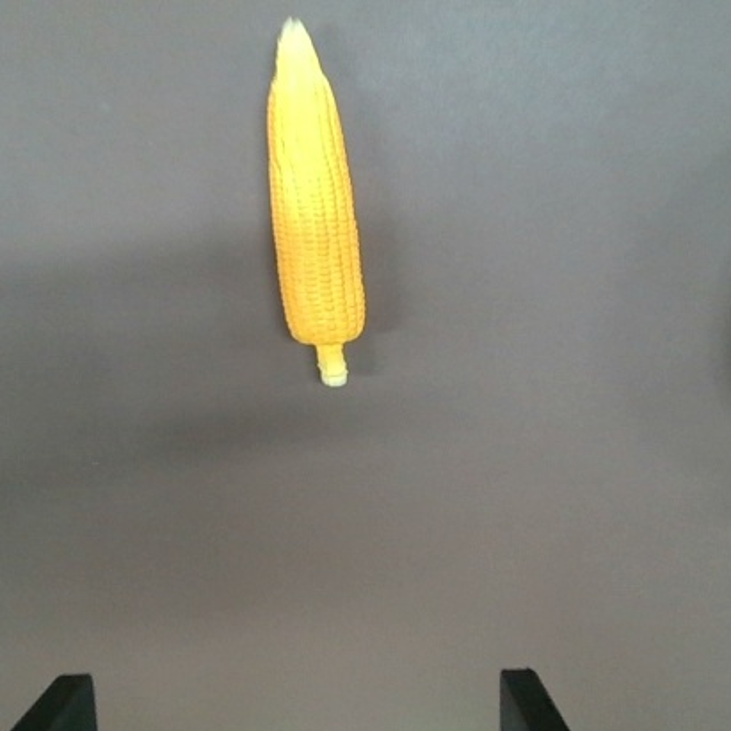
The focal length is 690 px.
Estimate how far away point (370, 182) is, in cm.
42.5
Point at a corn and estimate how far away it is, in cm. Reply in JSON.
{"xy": [313, 196], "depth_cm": 39.4}
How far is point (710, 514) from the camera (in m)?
0.502
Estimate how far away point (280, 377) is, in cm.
47.5
